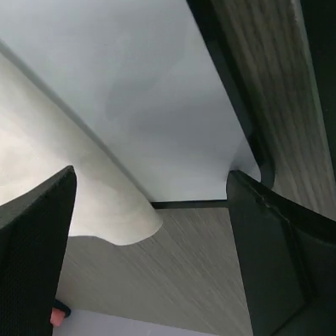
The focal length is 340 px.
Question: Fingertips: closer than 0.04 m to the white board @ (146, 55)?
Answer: No

